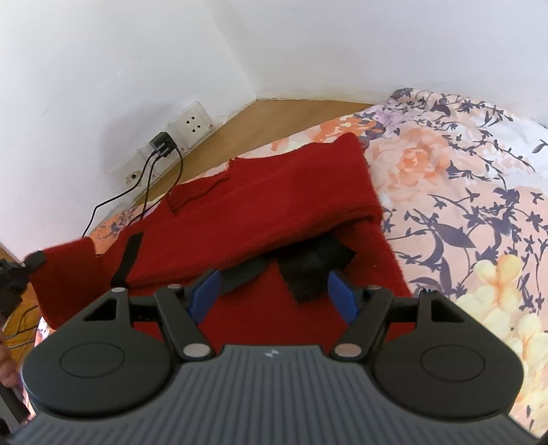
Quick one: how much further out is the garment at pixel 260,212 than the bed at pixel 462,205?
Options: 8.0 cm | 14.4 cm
8.0 cm

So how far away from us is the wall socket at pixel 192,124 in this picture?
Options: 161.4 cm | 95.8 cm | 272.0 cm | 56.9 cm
56.9 cm

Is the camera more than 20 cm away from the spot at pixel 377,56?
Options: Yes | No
Yes

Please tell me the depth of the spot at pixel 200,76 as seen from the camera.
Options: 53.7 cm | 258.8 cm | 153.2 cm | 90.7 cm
53.7 cm

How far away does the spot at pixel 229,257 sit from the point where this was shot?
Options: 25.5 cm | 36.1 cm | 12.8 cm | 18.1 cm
25.5 cm

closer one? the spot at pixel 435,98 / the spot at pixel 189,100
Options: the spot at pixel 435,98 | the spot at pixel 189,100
the spot at pixel 435,98

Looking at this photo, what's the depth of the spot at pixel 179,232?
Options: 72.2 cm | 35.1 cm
35.1 cm

